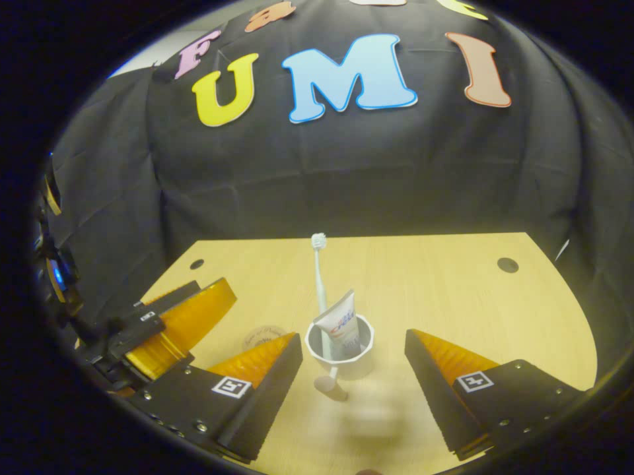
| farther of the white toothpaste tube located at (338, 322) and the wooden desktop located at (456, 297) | The wooden desktop. |
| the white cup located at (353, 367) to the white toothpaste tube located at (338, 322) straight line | 8.8 centimetres. |
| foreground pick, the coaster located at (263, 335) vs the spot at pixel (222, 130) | The coaster located at (263, 335). |
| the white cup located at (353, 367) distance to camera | 19.0 centimetres. |
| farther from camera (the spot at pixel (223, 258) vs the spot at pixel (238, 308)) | The spot at pixel (223, 258). |
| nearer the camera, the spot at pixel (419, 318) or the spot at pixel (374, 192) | The spot at pixel (419, 318). |
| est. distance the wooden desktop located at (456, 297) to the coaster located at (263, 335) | 35.2 centimetres. |
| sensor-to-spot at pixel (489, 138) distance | 36.0 centimetres. |
